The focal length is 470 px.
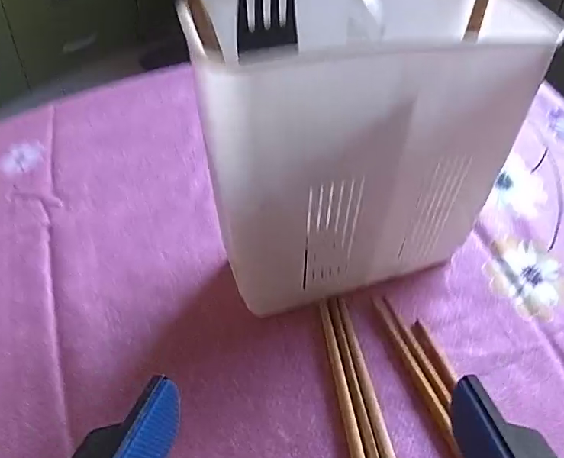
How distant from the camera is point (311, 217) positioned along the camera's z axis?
0.637 ft

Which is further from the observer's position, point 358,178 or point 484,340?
point 484,340

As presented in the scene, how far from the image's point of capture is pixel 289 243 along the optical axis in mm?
205

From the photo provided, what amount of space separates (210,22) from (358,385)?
0.181 metres

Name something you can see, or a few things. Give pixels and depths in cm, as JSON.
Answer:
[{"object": "white utensil holder", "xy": [365, 163], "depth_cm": 17.7}, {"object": "black fork", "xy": [268, 37], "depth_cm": 18.4}, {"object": "bench", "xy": [105, 315], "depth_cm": 25.4}]

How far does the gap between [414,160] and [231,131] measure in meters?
0.078

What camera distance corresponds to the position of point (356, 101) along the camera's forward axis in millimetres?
150

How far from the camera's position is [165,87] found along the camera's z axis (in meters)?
0.395

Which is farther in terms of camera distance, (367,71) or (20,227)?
(20,227)

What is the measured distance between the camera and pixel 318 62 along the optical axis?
13.3 cm

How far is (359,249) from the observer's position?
227 mm

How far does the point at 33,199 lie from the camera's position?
0.314 metres

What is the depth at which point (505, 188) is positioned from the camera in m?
0.318

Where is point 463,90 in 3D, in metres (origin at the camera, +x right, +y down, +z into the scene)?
(0.066, -0.052, 0.159)

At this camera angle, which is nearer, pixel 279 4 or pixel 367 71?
pixel 367 71

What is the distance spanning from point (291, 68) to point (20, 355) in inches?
8.74

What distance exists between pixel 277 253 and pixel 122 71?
173.1 centimetres

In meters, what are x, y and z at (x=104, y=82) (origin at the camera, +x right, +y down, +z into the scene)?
(-0.683, -0.568, 1.659)
